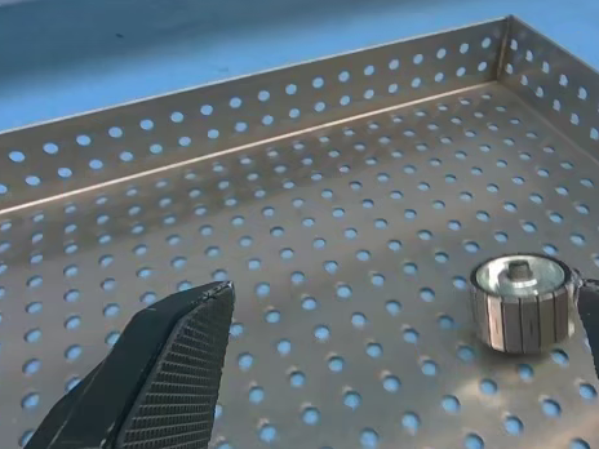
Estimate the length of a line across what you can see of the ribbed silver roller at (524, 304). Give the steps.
Physical size ≈ 3.8 cm
Edges: (524, 254), (524, 352)
Size in pixels = 352 - 254 = 98 px
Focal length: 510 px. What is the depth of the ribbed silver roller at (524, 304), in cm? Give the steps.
Depth = focal length × physical size / size in pixels = 510 × 3.8 / 98 = 19.8 cm
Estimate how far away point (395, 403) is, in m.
0.185
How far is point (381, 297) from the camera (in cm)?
21.9
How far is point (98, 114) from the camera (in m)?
0.247
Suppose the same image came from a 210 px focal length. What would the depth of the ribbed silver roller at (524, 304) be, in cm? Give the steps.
Depth = focal length × physical size / size in pixels = 210 × 3.8 / 98 = 8.1 cm
